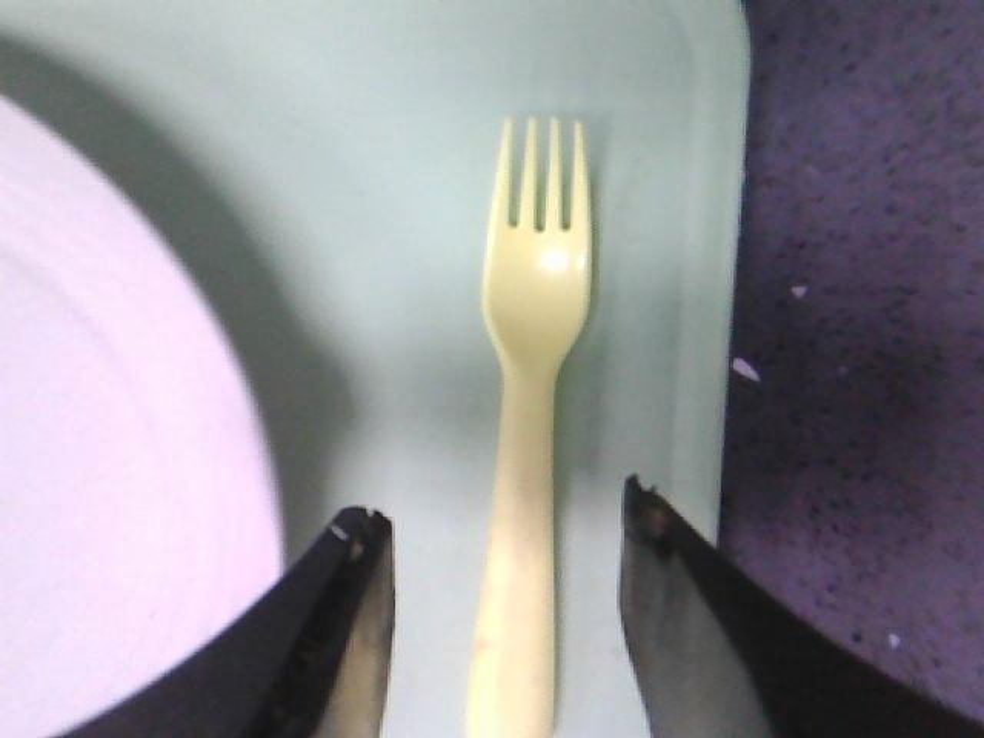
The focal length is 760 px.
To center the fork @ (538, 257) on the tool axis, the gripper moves 0.01m right and 0.03m up.
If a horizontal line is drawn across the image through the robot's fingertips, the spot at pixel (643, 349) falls above it.
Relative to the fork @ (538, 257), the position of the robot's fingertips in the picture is lower.
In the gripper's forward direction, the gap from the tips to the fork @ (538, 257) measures 0.08m.
